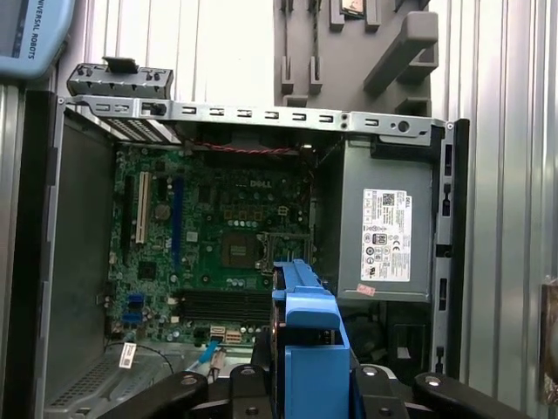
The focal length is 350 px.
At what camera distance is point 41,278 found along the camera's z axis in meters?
0.268

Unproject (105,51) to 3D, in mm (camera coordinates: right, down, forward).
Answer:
(-225, -209, 441)

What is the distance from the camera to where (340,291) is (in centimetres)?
29.0

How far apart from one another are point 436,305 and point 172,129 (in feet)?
0.944

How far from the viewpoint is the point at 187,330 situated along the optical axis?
42.0cm

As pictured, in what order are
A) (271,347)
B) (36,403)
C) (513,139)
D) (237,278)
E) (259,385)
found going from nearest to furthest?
(259,385) < (271,347) < (36,403) < (237,278) < (513,139)

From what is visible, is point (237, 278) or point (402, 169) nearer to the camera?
point (402, 169)

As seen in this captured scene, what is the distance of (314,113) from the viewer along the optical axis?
278 mm

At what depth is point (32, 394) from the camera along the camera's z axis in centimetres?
26.6

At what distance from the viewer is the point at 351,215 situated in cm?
29.2

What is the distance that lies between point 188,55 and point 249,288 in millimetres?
309

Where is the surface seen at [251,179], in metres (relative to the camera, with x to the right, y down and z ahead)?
(-0.034, -0.043, 0.429)

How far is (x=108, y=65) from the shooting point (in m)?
0.314

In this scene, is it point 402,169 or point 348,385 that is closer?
point 348,385

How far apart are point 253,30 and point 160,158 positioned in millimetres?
207

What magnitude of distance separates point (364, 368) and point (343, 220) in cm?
18.6

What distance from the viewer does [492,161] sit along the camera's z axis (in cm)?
46.0

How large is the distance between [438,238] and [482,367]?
0.281 meters

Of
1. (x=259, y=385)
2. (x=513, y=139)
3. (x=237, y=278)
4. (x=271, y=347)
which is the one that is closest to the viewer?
(x=259, y=385)

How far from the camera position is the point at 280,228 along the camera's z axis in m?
0.427

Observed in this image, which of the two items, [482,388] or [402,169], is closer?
[402,169]

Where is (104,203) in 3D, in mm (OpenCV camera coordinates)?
(-207, -12, 406)

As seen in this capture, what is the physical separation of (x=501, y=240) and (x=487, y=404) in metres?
0.434
